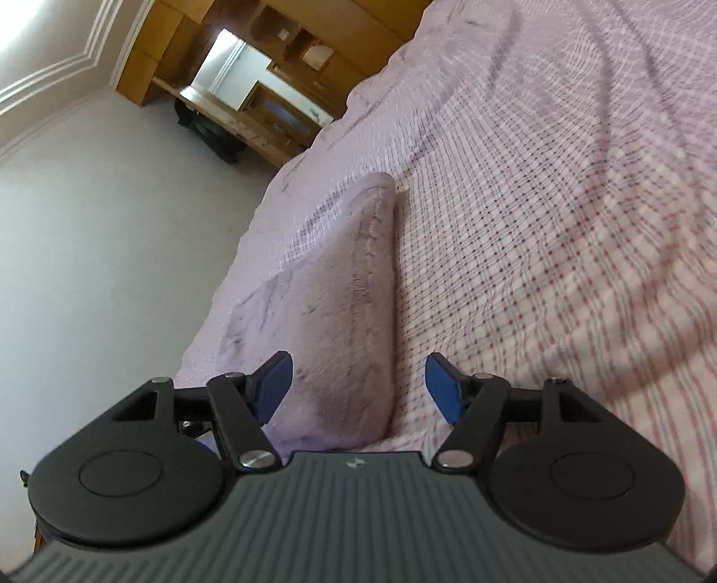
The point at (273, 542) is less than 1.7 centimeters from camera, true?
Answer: No
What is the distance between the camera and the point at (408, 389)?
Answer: Approx. 17.3 centimeters
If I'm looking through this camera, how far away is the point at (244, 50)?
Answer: Approx. 329.4 centimeters
